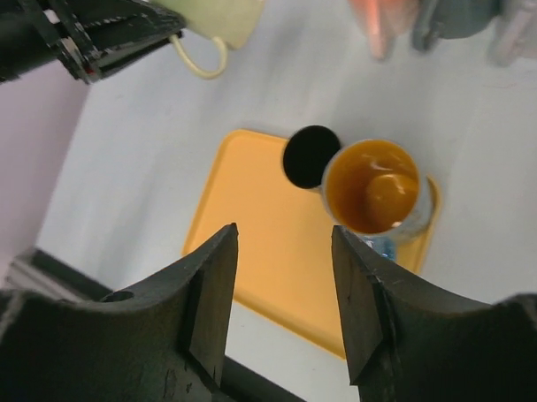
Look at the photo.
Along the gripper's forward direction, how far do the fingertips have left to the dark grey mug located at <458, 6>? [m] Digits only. 0.288
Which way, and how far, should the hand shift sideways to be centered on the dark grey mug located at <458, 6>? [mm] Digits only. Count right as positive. +177
